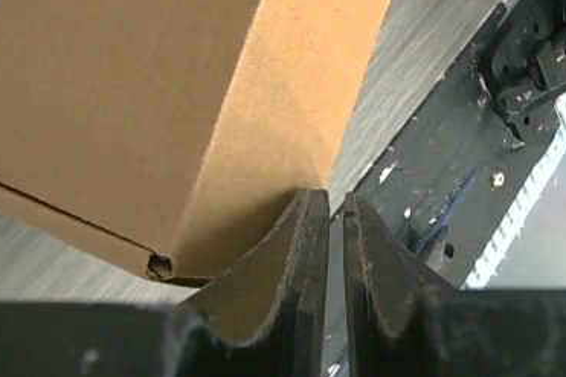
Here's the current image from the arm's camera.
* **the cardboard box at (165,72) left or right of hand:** left
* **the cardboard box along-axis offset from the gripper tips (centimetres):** 1.4
